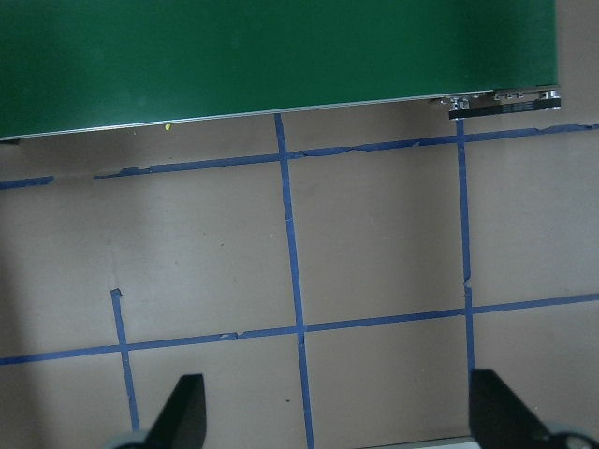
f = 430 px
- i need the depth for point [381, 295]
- 603mm.
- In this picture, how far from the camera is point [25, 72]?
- 477mm.
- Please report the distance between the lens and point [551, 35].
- 497mm.
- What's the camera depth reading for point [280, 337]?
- 605mm.
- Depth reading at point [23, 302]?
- 585mm.
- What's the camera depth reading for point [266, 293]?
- 596mm.
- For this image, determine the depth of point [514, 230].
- 598mm.
